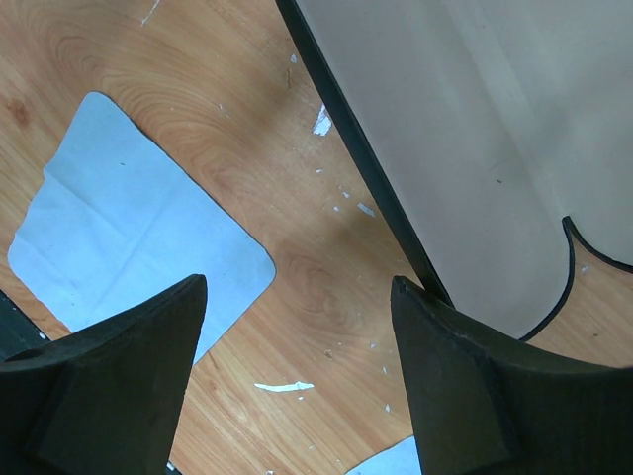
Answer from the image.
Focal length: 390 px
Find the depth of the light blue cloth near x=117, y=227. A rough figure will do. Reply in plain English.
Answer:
21cm, roughly.
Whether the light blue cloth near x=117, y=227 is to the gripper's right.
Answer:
no
